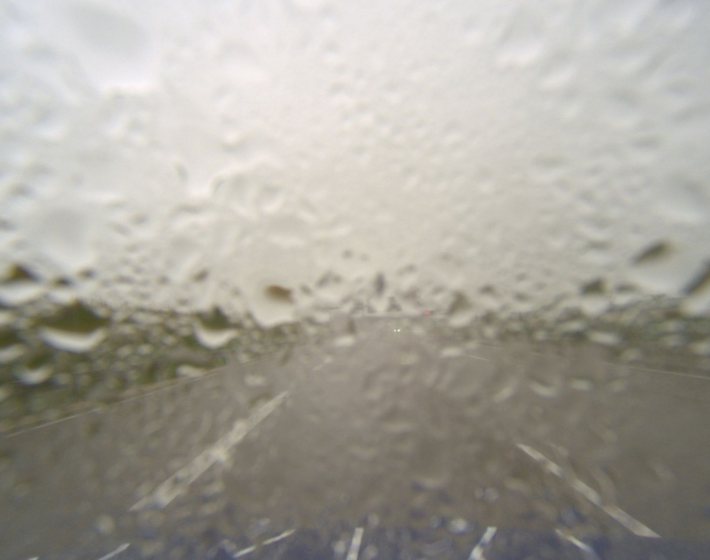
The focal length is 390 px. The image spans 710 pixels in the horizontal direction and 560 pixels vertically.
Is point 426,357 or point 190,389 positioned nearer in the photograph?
point 190,389

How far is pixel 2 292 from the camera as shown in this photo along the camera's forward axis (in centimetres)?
1549

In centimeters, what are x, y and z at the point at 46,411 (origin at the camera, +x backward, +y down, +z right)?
(-872, 302, -706)

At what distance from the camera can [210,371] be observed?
16.9 metres

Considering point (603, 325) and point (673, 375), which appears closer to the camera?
point (673, 375)

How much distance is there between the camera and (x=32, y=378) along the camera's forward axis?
12.0 m

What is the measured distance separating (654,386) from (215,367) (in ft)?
55.9

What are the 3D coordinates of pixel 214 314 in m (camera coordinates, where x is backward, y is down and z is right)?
(-37.21, 3.40, -13.31)

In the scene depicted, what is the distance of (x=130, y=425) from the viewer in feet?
23.2

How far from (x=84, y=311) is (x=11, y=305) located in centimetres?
372

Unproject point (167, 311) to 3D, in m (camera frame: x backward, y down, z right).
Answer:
(-27.87, 2.38, -13.35)

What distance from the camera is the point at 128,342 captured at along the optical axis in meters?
18.6

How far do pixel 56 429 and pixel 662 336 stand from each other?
18141 millimetres

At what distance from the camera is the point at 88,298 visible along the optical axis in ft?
68.6

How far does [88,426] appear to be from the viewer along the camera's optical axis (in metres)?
7.00

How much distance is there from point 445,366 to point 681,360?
7736 millimetres

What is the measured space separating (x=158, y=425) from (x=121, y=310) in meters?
18.8

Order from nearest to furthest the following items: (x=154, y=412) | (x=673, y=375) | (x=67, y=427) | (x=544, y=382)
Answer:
1. (x=67, y=427)
2. (x=154, y=412)
3. (x=544, y=382)
4. (x=673, y=375)

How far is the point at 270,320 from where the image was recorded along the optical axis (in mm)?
54647

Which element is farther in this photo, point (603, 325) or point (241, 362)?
point (241, 362)

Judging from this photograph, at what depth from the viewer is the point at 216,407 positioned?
8.48 meters

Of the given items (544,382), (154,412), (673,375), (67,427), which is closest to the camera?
(67,427)

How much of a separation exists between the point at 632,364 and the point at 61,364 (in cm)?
2111
